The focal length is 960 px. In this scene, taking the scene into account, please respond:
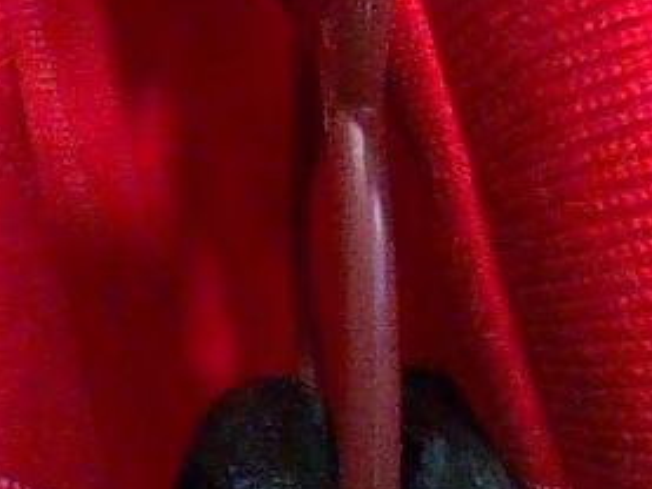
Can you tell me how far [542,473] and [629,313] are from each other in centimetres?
1.7

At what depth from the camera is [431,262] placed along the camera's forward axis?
0.083 metres

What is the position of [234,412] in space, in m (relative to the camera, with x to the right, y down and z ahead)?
(-0.008, 0.014, 0.077)

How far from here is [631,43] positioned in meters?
0.069

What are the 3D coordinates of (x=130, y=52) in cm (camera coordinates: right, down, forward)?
(-2.4, -2.3, 11.6)

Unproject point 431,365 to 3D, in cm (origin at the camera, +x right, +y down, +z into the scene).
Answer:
(0.9, 1.1, 8.5)

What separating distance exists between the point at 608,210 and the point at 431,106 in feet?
0.052

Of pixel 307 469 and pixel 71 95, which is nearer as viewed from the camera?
pixel 307 469

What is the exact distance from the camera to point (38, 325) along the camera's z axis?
0.102 metres

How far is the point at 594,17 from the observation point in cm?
6.9

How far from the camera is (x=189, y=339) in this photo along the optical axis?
4.50 inches

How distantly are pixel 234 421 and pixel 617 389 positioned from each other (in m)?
0.030

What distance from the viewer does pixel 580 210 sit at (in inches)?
2.80

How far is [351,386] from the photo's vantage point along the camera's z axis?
7.1cm

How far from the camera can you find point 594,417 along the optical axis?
7.4 centimetres

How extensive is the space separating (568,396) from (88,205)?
0.060 m

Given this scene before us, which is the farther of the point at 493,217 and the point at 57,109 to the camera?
the point at 57,109

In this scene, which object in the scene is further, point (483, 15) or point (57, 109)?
point (57, 109)

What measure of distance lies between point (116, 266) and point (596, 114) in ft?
0.202

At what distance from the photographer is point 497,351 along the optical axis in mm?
78

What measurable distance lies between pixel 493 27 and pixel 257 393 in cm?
3.5
